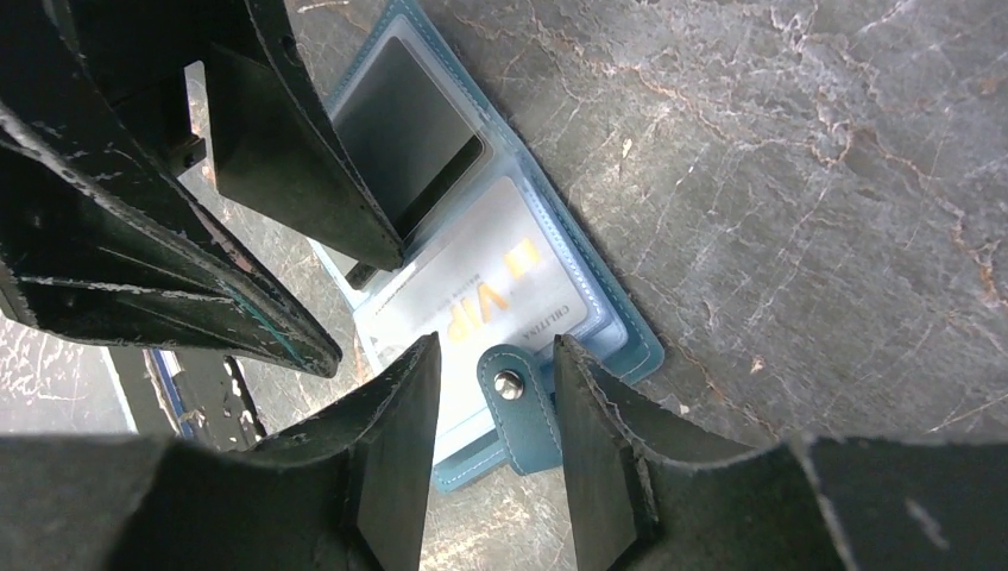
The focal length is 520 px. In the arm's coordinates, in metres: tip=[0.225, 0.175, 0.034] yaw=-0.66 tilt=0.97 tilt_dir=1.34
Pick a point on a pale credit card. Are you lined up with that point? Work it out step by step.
Pale credit card: at (484, 290)
Spot straight below the gripper: (509, 341)
Gap right in the image: about -0.015 m
Gap up in the image: about 0.014 m
Image right, in the arm's axes = (cos(yaw), sin(yaw)) = (cos(-0.66), sin(-0.66)) = (0.790, -0.613)
Image up, in the arm's axes = (-sin(yaw), cos(yaw)) = (0.613, 0.790)
Move = gap right * image right + gap up * image up = -0.015 * (0.790, -0.613) + 0.014 * (0.613, 0.790) = (-0.003, 0.020) m
Target = tip + move = (0.225, 0.175) + (-0.003, 0.020) = (0.222, 0.195) m
Distance to move = sqrt((-0.003)^2 + 0.020^2) = 0.02022 m
Lined up (within 0.02 m)? 0.02022 >= 0.02, so no
